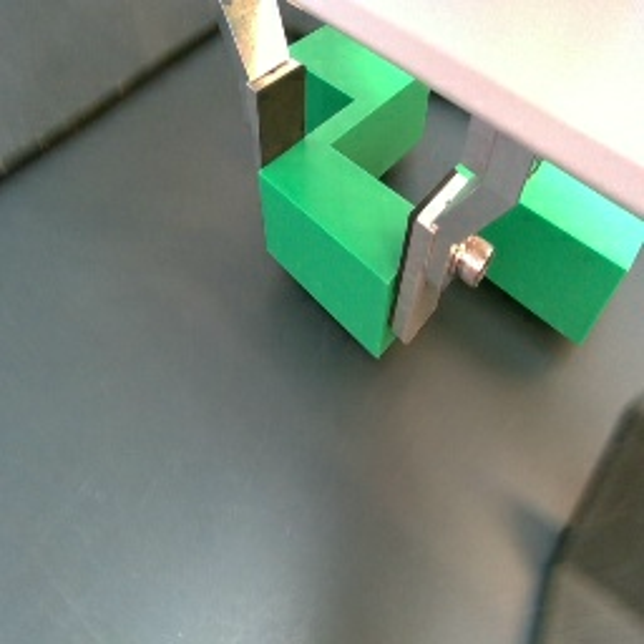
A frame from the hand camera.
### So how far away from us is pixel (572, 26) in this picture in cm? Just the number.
5.9

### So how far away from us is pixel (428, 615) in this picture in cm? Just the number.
11.1

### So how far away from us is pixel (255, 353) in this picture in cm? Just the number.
15.4

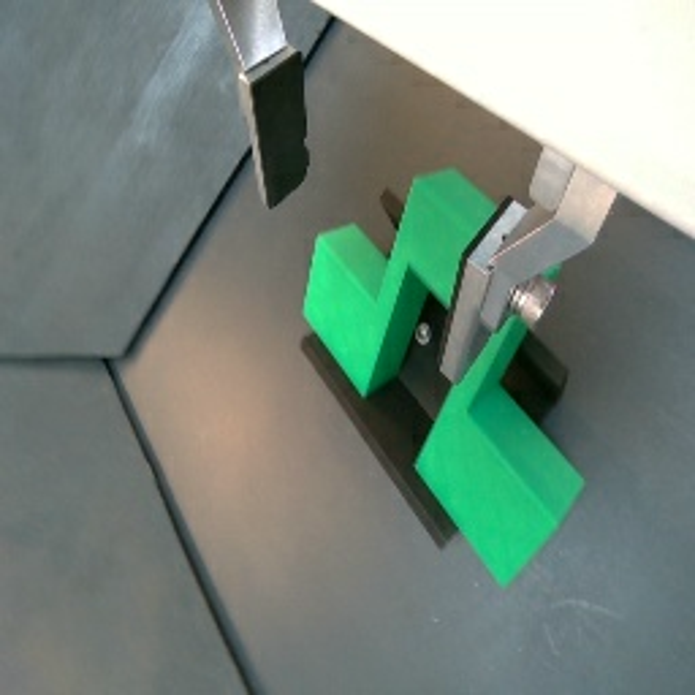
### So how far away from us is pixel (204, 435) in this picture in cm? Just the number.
32.5

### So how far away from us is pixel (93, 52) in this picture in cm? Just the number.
31.7

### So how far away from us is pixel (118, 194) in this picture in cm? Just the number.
34.0

